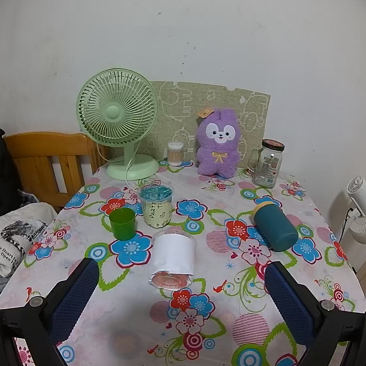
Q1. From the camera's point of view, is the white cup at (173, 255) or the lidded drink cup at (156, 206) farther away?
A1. The lidded drink cup is farther.

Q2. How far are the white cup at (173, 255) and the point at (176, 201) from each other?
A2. That's roughly 0.235 m.

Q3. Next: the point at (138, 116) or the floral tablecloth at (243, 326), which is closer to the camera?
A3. The floral tablecloth at (243, 326) sits closer.

